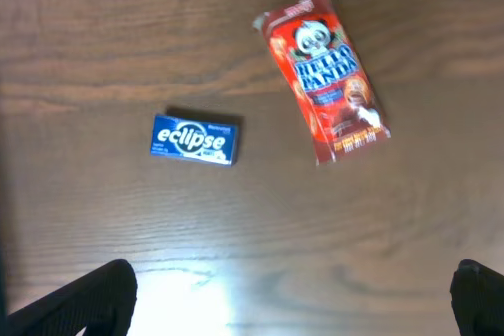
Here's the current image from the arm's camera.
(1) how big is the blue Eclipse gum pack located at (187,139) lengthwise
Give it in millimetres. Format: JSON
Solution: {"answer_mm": 77}
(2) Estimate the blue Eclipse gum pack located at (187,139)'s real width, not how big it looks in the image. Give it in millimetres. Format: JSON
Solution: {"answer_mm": 35}
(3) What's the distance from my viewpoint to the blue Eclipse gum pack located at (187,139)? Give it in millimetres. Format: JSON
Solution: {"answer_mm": 299}
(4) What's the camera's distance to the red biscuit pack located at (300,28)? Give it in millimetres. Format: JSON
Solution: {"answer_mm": 276}
